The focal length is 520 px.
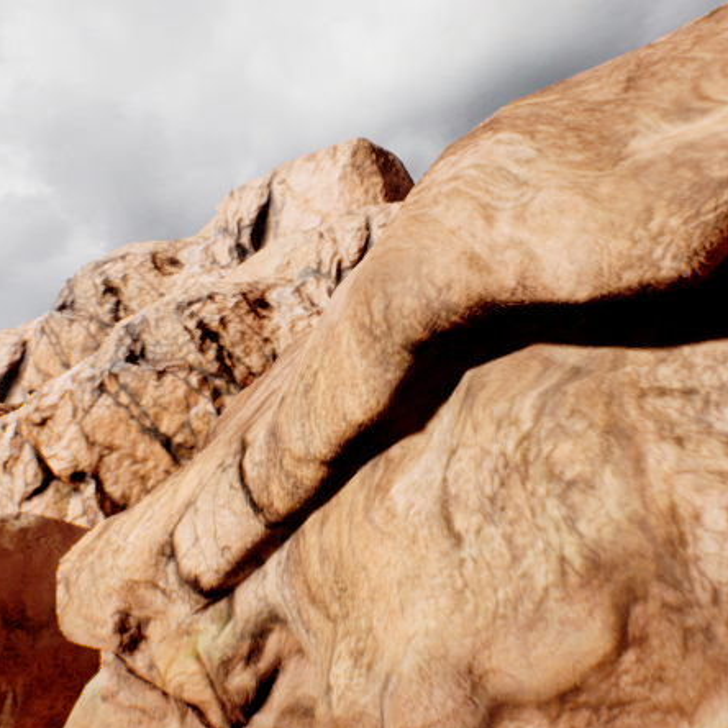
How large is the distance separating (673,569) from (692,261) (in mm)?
3118

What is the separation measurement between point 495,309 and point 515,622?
3.71 metres

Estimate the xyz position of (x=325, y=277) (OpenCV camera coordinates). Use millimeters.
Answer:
(-3439, -7901, 46402)

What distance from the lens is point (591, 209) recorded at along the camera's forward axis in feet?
19.4

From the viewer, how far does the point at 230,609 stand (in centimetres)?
1010

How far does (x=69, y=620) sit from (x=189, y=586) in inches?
141

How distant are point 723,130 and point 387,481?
600cm

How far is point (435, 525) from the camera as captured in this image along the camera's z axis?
710cm

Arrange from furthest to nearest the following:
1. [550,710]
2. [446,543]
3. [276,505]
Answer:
[276,505] > [446,543] > [550,710]

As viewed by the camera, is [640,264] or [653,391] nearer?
[640,264]

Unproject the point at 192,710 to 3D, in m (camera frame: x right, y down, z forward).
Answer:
(-3.31, 6.60, 11.04)

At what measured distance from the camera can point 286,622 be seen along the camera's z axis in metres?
9.57

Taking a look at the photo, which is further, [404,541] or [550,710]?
[404,541]

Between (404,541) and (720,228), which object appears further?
(404,541)

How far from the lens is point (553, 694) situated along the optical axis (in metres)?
6.13

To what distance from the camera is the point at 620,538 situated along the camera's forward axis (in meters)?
5.86

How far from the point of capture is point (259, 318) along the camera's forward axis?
4320 cm

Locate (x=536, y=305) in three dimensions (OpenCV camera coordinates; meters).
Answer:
(2.14, -0.75, 6.45)

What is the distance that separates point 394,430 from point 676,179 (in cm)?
491

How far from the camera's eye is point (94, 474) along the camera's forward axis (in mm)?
38714

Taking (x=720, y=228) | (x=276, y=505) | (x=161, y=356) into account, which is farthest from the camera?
(x=161, y=356)

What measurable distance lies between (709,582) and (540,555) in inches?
68.3

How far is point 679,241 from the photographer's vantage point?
546 cm
